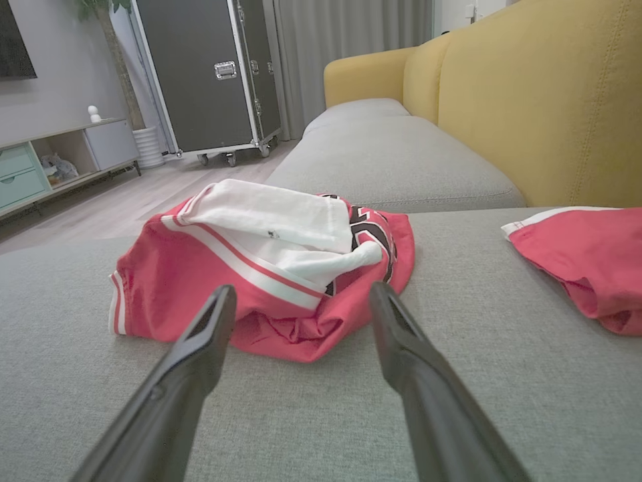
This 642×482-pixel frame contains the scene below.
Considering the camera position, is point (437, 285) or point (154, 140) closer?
point (437, 285)

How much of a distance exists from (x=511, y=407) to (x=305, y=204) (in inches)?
7.33

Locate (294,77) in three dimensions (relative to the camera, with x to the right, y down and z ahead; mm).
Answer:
(-278, -1673, 3521)

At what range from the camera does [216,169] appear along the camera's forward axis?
2805 millimetres

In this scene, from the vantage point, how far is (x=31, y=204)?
225.0 centimetres

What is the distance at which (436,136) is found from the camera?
105.2 cm

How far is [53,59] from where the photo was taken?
250.6cm

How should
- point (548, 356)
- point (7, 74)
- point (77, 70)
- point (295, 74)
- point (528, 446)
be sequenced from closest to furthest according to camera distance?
1. point (528, 446)
2. point (548, 356)
3. point (7, 74)
4. point (77, 70)
5. point (295, 74)

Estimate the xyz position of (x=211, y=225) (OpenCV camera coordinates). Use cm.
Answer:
(-7.3, -1.0, 21.7)

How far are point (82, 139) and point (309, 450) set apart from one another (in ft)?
9.787

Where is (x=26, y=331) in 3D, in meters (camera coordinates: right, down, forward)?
(-0.288, 0.087, 0.292)

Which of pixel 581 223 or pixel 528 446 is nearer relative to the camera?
pixel 528 446

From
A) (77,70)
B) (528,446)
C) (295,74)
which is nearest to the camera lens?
(528,446)

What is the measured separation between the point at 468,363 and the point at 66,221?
2.463 m

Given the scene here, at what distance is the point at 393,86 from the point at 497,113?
2.005 m

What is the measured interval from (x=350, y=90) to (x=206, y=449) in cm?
287.7

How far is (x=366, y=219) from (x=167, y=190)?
2402 millimetres

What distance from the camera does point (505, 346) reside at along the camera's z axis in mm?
226

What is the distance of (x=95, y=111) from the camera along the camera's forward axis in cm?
271.5

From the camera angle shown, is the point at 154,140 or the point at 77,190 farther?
the point at 154,140

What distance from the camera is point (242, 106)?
102.07 inches

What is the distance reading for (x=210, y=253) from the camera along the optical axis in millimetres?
224

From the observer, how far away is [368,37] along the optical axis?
3.331 m
